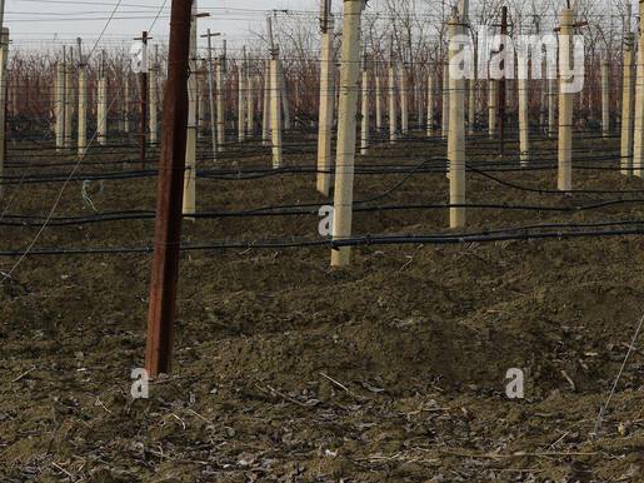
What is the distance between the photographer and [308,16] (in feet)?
175

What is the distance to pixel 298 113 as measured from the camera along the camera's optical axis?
4103cm

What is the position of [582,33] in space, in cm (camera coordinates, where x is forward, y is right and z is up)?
(3498, 621, 498)

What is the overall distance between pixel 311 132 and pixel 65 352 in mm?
25668

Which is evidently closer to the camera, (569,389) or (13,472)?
(13,472)

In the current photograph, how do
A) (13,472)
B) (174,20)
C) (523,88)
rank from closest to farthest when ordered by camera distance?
(13,472) → (174,20) → (523,88)

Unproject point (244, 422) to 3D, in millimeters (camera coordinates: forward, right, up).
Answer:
(8090, -400, -952)

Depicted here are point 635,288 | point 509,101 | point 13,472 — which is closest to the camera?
point 13,472

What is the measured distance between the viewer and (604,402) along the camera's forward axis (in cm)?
797

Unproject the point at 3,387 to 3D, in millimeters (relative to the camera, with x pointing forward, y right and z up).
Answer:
(9285, -1882, -856)

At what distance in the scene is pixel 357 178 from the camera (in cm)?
2066

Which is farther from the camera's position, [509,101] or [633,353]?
[509,101]

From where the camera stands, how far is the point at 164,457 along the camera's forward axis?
7557 mm

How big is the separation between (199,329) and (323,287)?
123cm

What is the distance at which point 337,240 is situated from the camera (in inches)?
419

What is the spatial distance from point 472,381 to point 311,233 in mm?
6612

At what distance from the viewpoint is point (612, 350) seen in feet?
31.6

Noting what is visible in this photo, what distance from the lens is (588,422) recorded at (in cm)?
782

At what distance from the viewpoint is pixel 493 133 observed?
3184cm

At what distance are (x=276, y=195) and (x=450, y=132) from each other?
11.7 ft

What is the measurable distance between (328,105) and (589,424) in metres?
8.14

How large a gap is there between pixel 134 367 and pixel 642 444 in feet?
12.0

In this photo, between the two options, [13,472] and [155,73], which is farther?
[155,73]
